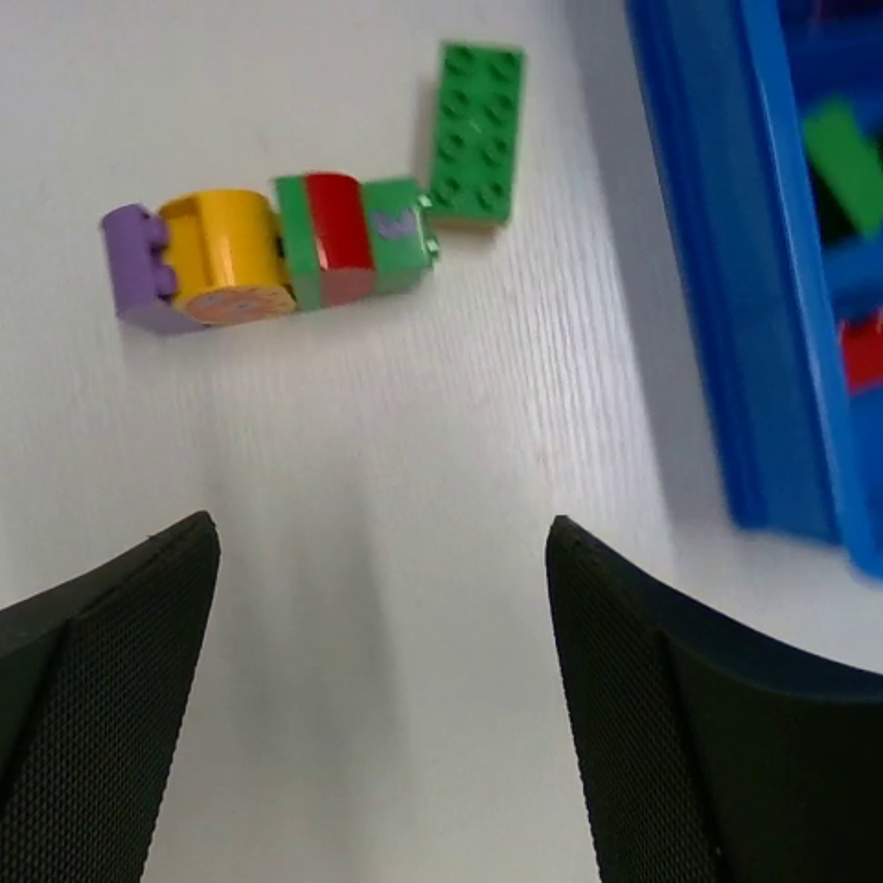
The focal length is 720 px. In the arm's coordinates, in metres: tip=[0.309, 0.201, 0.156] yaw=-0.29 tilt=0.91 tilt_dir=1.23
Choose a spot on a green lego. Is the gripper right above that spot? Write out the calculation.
Green lego: pixel (479, 96)
Where the gripper would land: (372, 502)
Gap right in the image ≈ 0.038 m
Gap up in the image ≈ 0.149 m
Image right, in the arm's axes = (cos(yaw), sin(yaw)) = (cos(-0.29), sin(-0.29)) = (0.958, -0.286)
Image up, in the arm's axes = (-sin(yaw), cos(yaw)) = (0.286, 0.958)
Move = gap right · image right + gap up · image up = 0.038 · (0.958, -0.286) + 0.149 · (0.286, 0.958) = (0.079, 0.132) m
Goal = tip + move = (0.309, 0.201) + (0.079, 0.132) = (0.388, 0.333) m
Length of the move = √(0.079² + 0.132²) = 0.154 m
Lined up (within 0.02 m)? 0.154 ≥ 0.02, so no
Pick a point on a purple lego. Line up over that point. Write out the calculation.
Purple lego: pixel (144, 284)
Where the gripper would land: (372, 502)
Gap right in the image ≈ -0.073 m
Gap up in the image ≈ 0.071 m
Image right, in the arm's axes = (cos(yaw), sin(yaw)) = (cos(-0.29), sin(-0.29)) = (0.958, -0.286)
Image up, in the arm's axes = (-sin(yaw), cos(yaw)) = (0.286, 0.958)
Move = gap right · image right + gap up · image up = -0.073 · (0.958, -0.286) + 0.071 · (0.286, 0.958) = (-0.050, 0.089) m
Goal = tip + move = (0.309, 0.201) + (-0.050, 0.089) = (0.259, 0.290) m
Length of the move = √((-0.050)² + 0.089²) = 0.102 m
Lined up before moving (within 0.02 m)? 0.102 ≥ 0.02, so no
